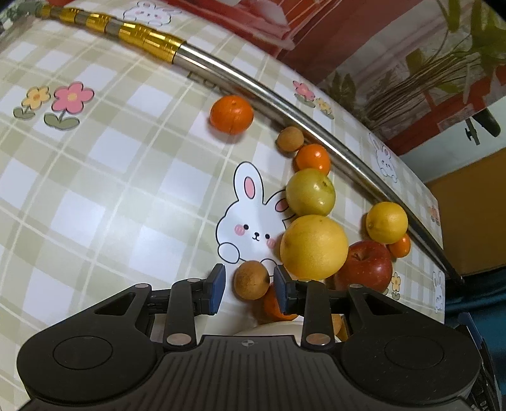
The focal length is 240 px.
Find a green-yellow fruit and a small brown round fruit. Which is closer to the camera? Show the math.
Green-yellow fruit: at (310, 190), depth ≈ 19.6 cm
Small brown round fruit: at (252, 281), depth ≈ 16.0 cm
Compare the depths: 16.0 < 19.6
Answer: small brown round fruit
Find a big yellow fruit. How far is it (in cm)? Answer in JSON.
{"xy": [313, 247], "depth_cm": 16.7}
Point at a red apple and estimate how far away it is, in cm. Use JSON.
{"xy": [367, 266], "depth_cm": 19.0}
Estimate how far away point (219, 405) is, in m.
0.036
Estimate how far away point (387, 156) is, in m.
0.403
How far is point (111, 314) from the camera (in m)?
0.074
